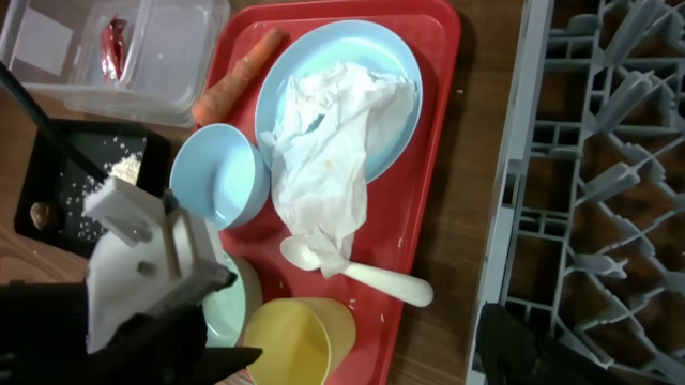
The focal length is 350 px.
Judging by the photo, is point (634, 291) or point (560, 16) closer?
point (634, 291)

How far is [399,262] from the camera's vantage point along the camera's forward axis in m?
0.32

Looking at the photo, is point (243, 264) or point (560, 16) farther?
point (243, 264)

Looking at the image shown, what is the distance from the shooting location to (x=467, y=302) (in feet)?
0.96

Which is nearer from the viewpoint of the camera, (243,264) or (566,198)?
(566,198)

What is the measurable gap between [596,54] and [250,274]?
362mm

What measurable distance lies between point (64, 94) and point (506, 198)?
1.851 ft

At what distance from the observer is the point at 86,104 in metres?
0.51

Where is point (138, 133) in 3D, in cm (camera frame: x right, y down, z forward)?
(-27.8, -8.1, 47.9)

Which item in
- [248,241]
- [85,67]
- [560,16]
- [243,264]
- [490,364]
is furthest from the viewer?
[85,67]

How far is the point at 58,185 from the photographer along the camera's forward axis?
563 millimetres

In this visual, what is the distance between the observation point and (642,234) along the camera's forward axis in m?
0.23

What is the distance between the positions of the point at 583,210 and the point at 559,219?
0.02 meters

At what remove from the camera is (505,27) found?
1.037 ft

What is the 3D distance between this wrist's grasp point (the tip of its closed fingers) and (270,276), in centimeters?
29.1

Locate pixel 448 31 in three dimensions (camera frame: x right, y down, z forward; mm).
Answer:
(105, -153, 329)

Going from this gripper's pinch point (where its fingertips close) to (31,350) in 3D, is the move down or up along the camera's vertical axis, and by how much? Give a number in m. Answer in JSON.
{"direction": "down", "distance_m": 0.038}

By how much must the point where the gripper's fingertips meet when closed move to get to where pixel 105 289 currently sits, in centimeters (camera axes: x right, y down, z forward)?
(-11.0, 1.1, 6.8)

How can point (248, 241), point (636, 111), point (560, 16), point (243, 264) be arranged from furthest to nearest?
point (248, 241) → point (243, 264) → point (560, 16) → point (636, 111)

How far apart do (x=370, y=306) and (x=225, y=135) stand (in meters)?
0.24

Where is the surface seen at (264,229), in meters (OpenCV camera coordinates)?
(-0.082, 0.042, 0.384)

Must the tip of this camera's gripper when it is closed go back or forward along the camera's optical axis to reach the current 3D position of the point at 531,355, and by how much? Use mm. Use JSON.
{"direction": "back", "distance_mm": 26}

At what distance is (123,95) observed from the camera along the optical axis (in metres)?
0.41

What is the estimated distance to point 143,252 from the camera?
15.7cm

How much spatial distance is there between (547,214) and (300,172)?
0.21 meters

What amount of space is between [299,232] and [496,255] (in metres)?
0.18

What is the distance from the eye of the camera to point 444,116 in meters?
0.32
